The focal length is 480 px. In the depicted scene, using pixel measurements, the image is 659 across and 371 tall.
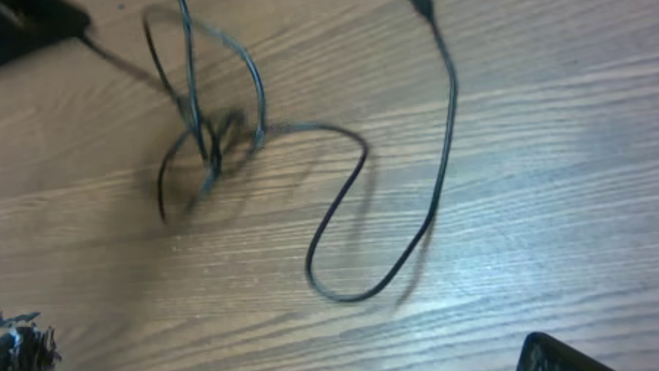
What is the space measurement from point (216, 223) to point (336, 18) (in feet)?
0.76

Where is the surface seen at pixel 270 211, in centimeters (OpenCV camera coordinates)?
(-5.6, 2.4, 43.8)

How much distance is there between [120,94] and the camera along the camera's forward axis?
54.3cm

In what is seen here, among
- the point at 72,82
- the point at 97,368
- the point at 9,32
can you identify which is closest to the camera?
the point at 9,32

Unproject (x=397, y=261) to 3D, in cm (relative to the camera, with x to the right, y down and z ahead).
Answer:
(5.4, 6.1, 38.8)

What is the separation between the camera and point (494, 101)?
1.294 ft

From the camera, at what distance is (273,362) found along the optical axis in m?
0.40

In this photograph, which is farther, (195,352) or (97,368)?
(97,368)

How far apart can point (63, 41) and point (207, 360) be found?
290 millimetres

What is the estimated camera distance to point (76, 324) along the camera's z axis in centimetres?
48.3

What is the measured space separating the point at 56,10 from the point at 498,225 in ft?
1.11

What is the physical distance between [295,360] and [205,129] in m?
0.24

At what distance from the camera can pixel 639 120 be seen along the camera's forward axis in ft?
1.17

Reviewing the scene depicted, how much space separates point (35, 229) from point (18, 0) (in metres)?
0.36

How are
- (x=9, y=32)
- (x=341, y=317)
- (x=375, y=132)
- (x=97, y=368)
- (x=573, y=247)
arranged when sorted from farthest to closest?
(x=97, y=368)
(x=375, y=132)
(x=341, y=317)
(x=573, y=247)
(x=9, y=32)

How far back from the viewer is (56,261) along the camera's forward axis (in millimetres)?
515

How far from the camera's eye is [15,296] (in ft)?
1.72

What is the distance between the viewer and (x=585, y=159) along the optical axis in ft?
1.19

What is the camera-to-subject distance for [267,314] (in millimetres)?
414

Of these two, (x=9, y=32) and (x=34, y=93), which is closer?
(x=9, y=32)

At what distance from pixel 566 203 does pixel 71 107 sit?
54.9 centimetres

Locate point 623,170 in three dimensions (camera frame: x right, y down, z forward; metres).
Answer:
(0.206, -0.010, 0.352)
